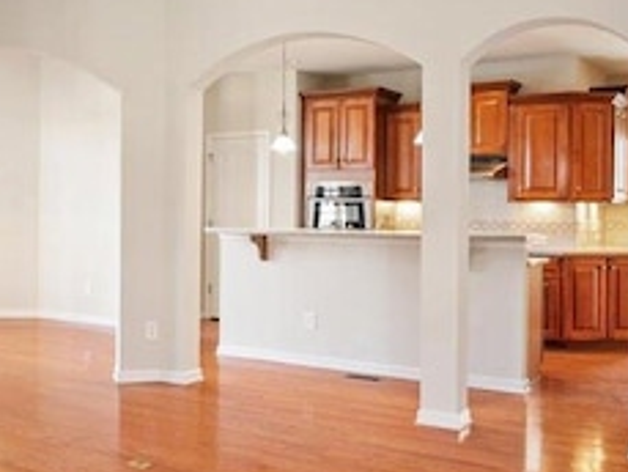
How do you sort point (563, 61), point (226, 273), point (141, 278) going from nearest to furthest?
point (141, 278) → point (226, 273) → point (563, 61)

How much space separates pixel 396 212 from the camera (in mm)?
10624

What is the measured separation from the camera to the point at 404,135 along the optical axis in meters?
10.2

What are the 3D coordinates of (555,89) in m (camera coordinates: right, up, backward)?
(2.44, 1.54, -9.82)

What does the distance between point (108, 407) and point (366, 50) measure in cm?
515

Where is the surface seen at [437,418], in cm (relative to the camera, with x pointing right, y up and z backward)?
(70, -110, -555)

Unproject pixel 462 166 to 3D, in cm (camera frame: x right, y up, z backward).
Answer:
(85, 42, -554)

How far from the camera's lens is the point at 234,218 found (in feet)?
35.1

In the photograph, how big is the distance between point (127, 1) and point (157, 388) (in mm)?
2861

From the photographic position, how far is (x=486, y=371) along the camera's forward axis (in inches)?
270

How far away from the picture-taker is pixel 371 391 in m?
6.48

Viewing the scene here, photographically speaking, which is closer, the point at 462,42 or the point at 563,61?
the point at 462,42

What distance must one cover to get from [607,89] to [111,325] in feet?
18.9

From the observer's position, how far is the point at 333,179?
10.4 meters

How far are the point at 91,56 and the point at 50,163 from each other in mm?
4229

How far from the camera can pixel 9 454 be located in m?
4.46

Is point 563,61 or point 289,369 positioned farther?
point 563,61

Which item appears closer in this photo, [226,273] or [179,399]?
[179,399]

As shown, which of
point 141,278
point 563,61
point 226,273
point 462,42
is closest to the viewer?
point 462,42

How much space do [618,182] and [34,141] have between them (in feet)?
21.2

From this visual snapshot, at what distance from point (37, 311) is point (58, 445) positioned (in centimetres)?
589

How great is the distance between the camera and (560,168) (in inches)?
376

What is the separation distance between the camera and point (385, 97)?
10256 mm
